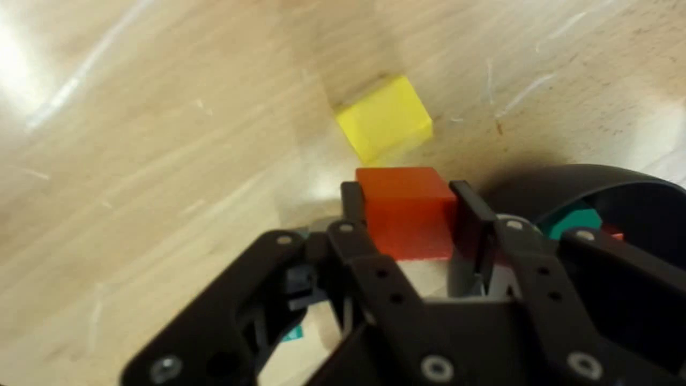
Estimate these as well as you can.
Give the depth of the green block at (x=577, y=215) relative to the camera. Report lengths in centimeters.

The camera is 24.7 cm from the green block at (x=577, y=215).

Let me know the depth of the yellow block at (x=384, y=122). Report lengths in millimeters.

Depth: 195 mm.

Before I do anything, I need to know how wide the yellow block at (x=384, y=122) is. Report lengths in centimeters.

4.0 cm, roughly.

